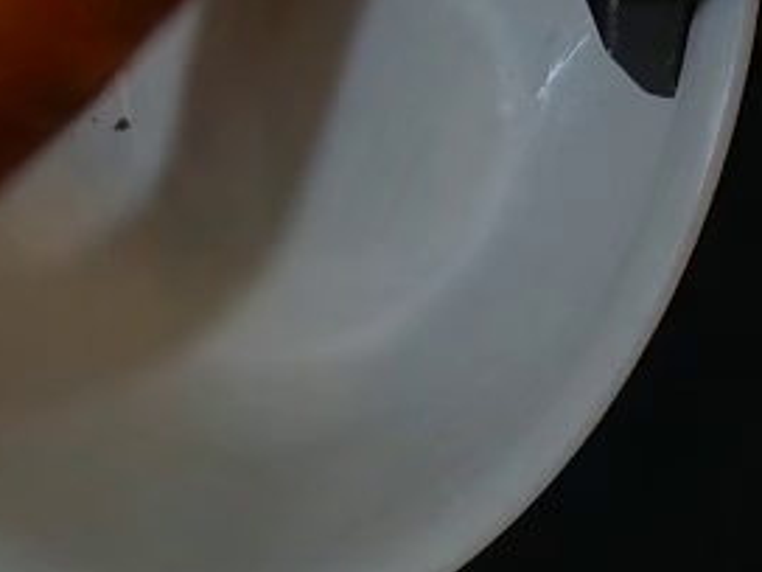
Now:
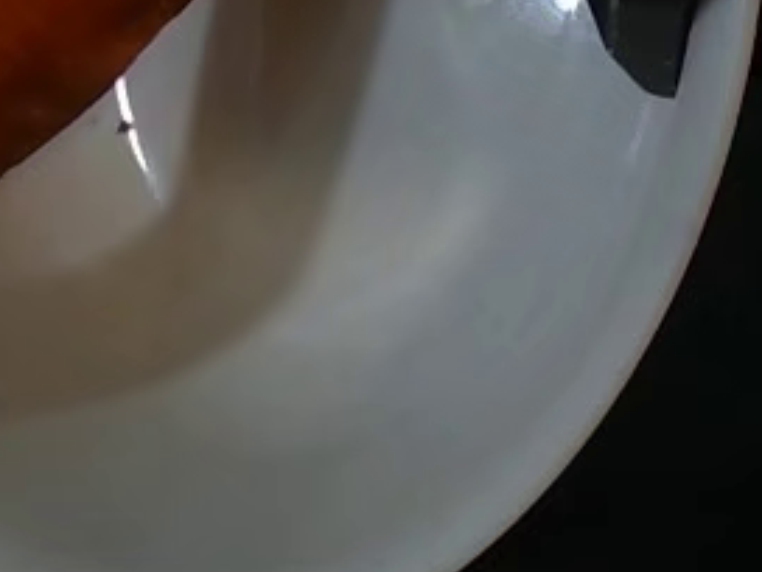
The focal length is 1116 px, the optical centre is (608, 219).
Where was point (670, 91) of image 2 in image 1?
on the gripper
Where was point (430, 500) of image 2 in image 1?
on the gripper
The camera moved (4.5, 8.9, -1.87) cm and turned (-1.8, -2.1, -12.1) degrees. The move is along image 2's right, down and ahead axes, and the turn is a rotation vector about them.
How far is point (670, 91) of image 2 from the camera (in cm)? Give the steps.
Match in image 1: it moves with the camera, so can't triangulate
Depth: about 8.7 cm
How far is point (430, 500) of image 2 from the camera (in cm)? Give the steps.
Match in image 1: it moves with the camera, so can't triangulate
Depth: about 10.5 cm
